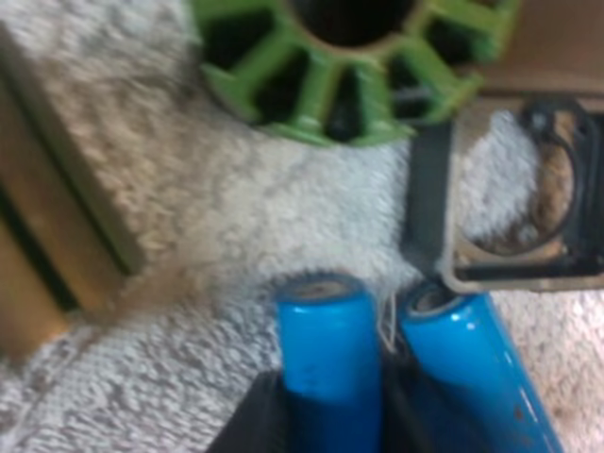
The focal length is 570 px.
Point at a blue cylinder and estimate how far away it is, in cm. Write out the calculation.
Position in the image: (327, 334)
Endpoints: (283, 370), (380, 360)
Size in the image = √((380 - 283)² + (370 - 360)²) = 98 px
Actual size ≈ 1.5 cm
Distance = focal length × actual size / size in the image = 570 × 1.5 / 98 = 8.7 cm
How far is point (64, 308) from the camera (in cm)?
7.2
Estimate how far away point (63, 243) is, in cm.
7.3
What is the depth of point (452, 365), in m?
0.10
